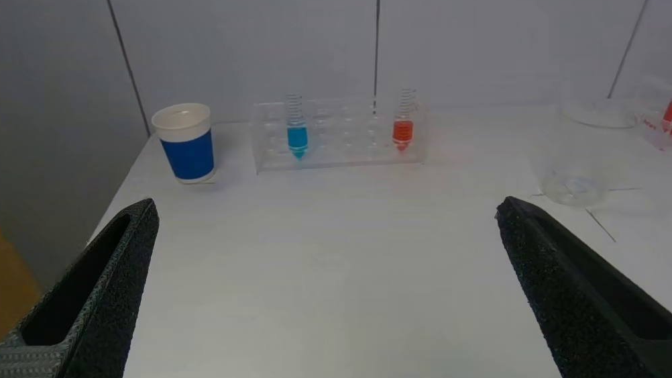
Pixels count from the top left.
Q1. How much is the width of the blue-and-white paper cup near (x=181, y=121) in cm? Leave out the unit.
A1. 6

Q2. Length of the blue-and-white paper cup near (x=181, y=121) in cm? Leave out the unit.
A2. 11

